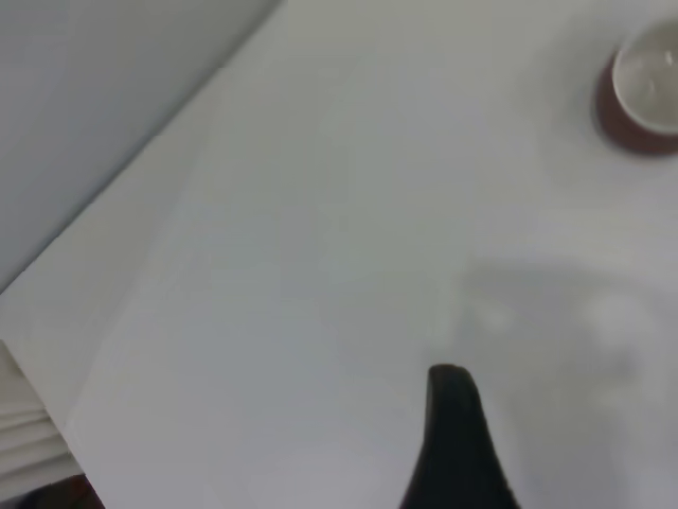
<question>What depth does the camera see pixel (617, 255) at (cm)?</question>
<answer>roughly 56.1 cm</answer>
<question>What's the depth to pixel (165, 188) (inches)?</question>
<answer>roughly 27.3 in</answer>
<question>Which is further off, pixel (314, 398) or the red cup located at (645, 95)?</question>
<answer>pixel (314, 398)</answer>
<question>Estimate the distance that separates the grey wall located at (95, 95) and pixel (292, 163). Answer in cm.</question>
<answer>roughly 19.1 cm</answer>
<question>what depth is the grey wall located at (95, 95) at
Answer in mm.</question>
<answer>roughly 604 mm</answer>
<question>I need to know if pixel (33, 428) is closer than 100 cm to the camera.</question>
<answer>yes</answer>
